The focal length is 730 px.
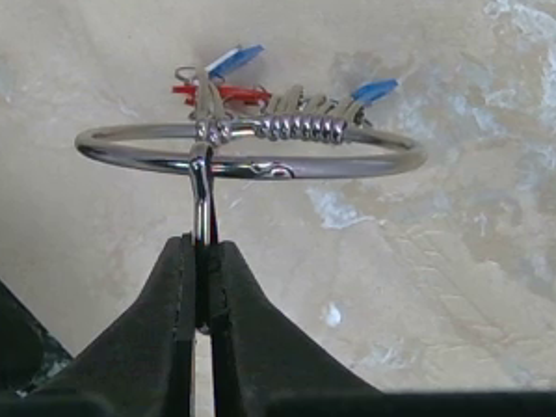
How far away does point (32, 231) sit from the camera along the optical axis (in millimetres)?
334

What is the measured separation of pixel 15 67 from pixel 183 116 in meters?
0.080

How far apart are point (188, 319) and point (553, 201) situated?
0.808 ft

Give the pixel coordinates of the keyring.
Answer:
(246, 151)

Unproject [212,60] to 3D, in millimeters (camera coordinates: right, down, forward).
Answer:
(-28, -63, 307)

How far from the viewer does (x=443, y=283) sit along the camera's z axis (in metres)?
0.321

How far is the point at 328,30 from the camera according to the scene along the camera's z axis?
300mm

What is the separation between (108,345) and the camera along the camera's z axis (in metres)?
0.084

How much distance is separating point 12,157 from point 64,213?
0.035 meters

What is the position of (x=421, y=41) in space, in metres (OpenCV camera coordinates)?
(0.057, -0.067, 0.298)

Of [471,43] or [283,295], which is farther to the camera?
[283,295]

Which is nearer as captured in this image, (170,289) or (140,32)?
(170,289)

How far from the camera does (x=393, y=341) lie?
32.9 cm

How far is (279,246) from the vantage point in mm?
324

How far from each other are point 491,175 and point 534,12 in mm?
67

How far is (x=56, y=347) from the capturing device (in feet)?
1.143

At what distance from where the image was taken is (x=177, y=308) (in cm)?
9.7

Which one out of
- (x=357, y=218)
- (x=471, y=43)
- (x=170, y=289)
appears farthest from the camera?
(x=357, y=218)
